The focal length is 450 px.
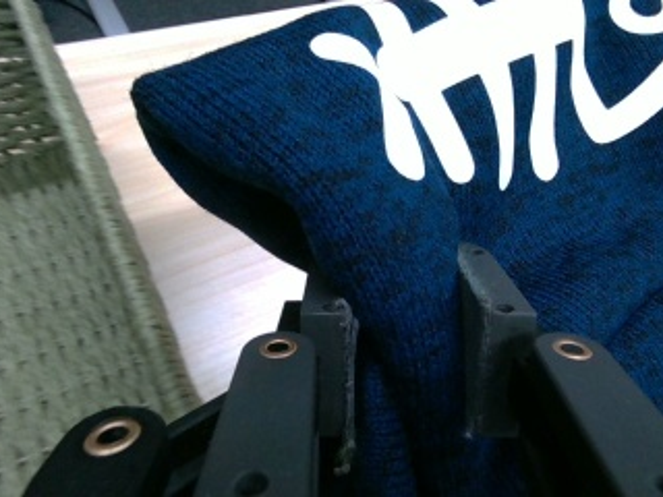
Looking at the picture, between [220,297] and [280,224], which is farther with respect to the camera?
[220,297]

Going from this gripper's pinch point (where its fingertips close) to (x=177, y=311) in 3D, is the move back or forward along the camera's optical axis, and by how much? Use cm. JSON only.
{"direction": "forward", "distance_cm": 16.0}

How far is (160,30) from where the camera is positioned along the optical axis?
397mm

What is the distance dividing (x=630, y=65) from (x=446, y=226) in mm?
80

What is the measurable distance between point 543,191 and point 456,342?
51mm

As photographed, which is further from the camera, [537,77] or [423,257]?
[537,77]

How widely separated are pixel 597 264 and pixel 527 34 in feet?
0.19

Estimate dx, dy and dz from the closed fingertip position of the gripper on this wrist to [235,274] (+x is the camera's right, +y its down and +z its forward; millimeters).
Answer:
(-77, 9, 177)

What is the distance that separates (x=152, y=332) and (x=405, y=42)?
11.2cm

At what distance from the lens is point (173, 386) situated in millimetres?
140

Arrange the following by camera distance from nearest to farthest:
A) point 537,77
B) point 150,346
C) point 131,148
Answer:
point 537,77 < point 150,346 < point 131,148

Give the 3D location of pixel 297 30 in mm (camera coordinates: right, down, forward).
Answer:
(-7, -43, 88)

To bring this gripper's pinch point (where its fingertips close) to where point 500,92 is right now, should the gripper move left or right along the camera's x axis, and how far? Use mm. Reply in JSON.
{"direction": "right", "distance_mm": 22}

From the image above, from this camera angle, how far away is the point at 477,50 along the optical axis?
3.85 inches

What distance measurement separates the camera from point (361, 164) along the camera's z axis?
8.0 centimetres

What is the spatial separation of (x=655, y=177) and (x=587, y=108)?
0.03 meters

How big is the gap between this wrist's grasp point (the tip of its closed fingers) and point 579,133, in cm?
6.5

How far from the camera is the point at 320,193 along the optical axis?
3.03 inches

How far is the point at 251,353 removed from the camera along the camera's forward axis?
7.0cm

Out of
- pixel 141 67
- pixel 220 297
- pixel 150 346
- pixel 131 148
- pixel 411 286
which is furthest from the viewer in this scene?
pixel 141 67

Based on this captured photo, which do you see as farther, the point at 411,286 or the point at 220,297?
the point at 220,297

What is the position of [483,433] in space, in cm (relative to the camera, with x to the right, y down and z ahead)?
(2.6, 3.2, 7.6)

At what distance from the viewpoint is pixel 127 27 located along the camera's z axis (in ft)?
4.60

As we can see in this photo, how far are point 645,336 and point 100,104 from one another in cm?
37.0

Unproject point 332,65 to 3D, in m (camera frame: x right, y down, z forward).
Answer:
(0.000, -0.035, 0.085)

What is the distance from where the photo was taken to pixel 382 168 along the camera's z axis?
3.20 inches

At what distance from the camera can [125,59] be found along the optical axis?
373 mm
